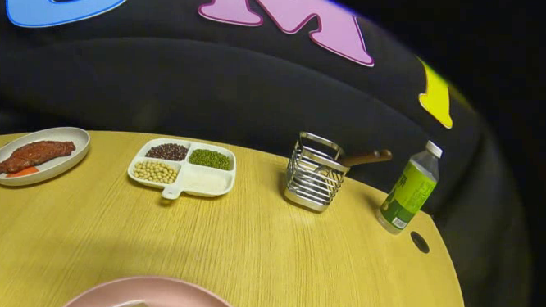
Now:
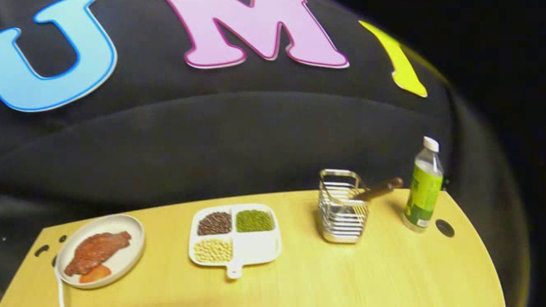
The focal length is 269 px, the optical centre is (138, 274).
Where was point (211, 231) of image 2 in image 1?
[160, 156]
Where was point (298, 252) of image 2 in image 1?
[250, 199]
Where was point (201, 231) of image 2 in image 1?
[149, 154]
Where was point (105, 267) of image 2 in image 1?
[35, 169]
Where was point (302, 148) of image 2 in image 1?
[288, 115]
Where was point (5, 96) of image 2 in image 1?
[11, 11]
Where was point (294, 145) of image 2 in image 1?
[283, 108]
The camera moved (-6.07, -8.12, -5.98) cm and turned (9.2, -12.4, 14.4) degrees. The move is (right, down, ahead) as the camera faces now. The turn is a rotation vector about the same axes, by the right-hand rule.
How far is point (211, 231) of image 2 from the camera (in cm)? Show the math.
Same point in image 1: (160, 156)
Lens distortion: too large to triangulate
Depth ≈ 50.9 cm
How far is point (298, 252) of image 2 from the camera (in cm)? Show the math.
Same point in image 1: (250, 199)
Lens distortion: too large to triangulate
Depth ≈ 41.3 cm
